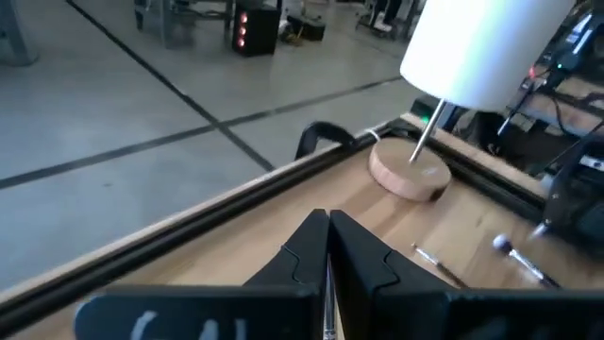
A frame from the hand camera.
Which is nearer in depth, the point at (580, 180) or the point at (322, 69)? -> point at (580, 180)
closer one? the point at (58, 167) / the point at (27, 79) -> point at (58, 167)
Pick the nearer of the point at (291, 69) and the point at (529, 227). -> point at (529, 227)
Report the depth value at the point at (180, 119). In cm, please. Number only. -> 213
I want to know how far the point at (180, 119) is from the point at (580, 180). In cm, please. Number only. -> 217
